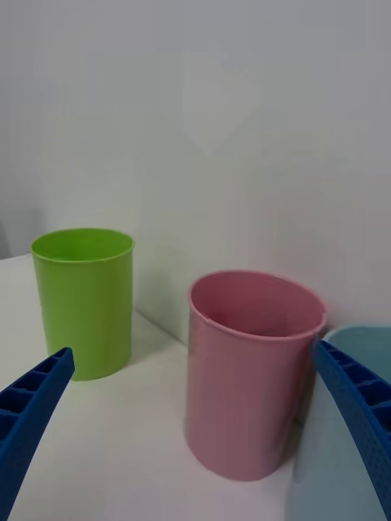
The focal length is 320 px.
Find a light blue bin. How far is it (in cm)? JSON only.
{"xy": [330, 472], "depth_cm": 28.4}
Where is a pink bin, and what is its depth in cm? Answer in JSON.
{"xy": [245, 383], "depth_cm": 34.1}
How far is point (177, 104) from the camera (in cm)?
52.1
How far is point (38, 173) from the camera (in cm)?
99.9
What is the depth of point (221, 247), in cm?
52.7
